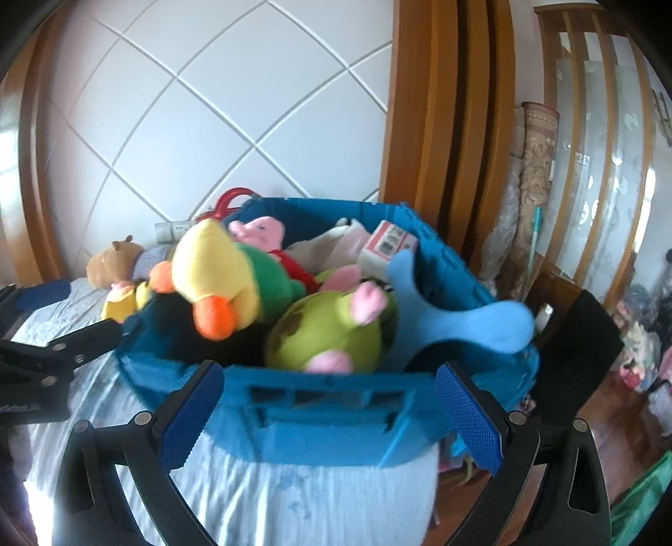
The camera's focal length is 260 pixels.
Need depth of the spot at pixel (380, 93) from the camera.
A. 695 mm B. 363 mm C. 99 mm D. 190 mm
A. 695 mm
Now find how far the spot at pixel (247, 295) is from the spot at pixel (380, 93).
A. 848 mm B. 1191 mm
A. 848 mm
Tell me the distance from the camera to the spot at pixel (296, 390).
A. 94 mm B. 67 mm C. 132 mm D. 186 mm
D. 186 mm
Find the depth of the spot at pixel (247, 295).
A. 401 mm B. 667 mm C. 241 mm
C. 241 mm
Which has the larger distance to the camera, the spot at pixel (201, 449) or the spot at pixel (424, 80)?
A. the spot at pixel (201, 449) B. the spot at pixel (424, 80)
B. the spot at pixel (424, 80)
